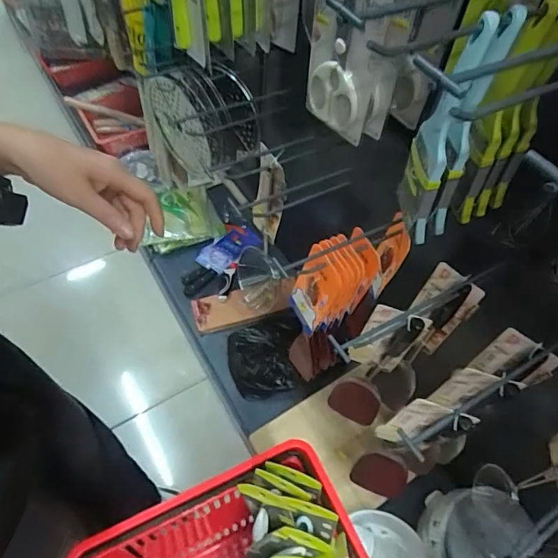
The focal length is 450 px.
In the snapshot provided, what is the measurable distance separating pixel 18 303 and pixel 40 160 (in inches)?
54.57

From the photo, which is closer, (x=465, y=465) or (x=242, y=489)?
(x=242, y=489)

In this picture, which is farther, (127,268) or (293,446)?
(127,268)

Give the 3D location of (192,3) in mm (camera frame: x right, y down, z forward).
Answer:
(-135, -432, 704)

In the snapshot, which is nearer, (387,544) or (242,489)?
(242,489)

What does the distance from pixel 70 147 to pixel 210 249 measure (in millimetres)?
1049

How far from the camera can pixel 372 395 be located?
82.7cm

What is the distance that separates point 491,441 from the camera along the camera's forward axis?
1044mm

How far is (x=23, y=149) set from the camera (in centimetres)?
37.5

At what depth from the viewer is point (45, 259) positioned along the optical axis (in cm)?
157.4

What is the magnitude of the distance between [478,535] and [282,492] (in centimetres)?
67.6

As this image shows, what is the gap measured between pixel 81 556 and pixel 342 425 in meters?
0.754

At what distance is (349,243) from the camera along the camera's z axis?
62.9 centimetres

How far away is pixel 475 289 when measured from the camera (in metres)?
0.631

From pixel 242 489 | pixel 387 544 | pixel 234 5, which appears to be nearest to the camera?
pixel 242 489

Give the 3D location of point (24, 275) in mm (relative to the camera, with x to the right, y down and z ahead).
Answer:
(-891, -13, 1569)

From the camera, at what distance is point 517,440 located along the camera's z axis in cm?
101.1

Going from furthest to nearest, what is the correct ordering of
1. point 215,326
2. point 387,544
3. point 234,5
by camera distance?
point 215,326 > point 387,544 > point 234,5

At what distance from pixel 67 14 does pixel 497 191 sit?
146.7 cm

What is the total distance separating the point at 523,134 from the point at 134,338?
1.338 meters

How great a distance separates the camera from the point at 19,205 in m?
0.410

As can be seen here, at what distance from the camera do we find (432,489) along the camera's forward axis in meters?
1.062

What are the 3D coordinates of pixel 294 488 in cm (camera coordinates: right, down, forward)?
(1.9, 25.7, 54.9)
